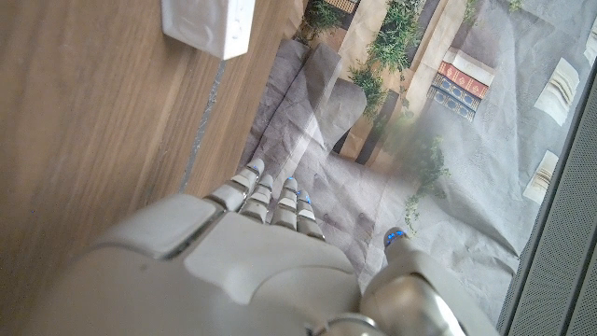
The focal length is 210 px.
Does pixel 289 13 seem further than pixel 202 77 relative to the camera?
Yes

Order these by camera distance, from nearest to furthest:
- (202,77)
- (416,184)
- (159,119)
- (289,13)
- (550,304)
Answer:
1. (159,119)
2. (202,77)
3. (289,13)
4. (416,184)
5. (550,304)

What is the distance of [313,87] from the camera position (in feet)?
1.826

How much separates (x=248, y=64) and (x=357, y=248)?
1.555ft

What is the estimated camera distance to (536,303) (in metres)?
1.124

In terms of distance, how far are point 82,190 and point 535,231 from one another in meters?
1.801

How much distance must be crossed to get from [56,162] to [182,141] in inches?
5.08

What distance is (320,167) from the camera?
563 mm

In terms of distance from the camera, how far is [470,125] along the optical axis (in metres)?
0.561

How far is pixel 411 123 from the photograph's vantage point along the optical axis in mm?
544

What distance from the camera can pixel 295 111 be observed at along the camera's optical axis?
1.837 ft

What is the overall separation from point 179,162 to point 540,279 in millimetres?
1756

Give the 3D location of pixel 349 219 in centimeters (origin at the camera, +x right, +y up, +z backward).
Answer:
(12.8, -11.0, -56.6)

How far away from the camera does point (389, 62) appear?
54.1cm

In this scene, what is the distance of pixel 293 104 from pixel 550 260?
1.575 meters

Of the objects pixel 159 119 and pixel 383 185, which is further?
pixel 383 185

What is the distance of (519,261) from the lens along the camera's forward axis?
1.911 ft

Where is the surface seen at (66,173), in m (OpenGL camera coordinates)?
(-0.151, 0.001, -0.134)

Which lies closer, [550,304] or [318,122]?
[318,122]

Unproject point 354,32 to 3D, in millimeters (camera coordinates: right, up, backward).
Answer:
(132, 337, -531)

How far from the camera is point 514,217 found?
0.585 metres

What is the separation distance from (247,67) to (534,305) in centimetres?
175.3

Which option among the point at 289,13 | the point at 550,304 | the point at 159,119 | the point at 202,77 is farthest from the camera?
the point at 550,304
